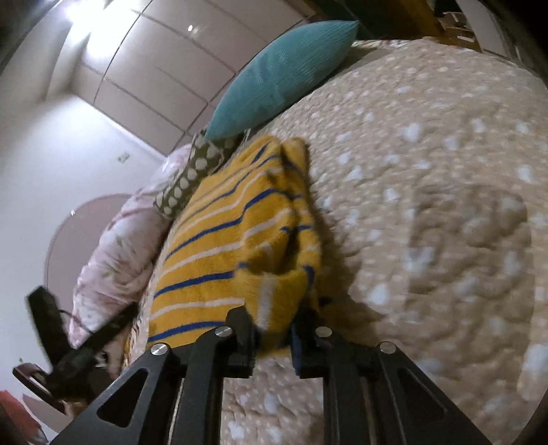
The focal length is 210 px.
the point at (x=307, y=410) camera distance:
89 mm.
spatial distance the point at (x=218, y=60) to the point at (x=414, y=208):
2159 mm.
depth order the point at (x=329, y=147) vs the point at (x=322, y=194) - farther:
The point at (x=329, y=147).
